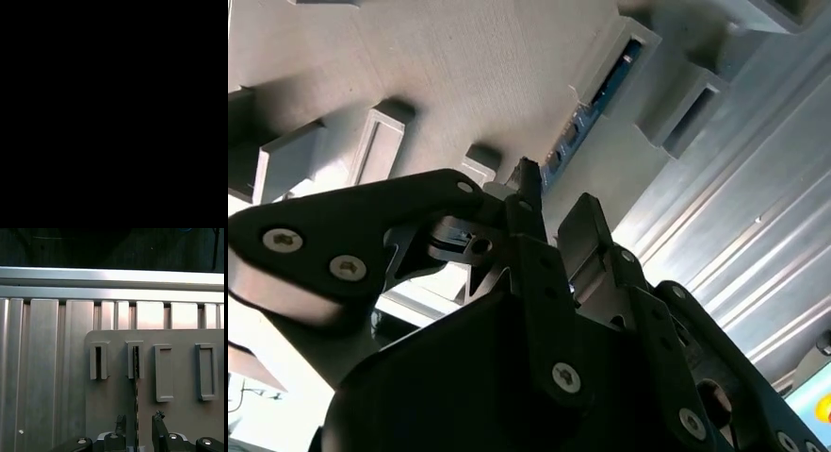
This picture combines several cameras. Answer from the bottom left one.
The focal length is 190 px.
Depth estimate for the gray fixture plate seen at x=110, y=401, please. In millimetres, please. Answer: 197 mm.
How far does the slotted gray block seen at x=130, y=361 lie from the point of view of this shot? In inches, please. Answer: 7.0 in.
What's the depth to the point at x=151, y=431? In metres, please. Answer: 0.189 m.
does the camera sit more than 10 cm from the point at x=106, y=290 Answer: Yep.
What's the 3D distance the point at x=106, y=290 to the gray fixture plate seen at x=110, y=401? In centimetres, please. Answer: 12.2 cm.
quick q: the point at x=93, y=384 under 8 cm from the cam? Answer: Nope.
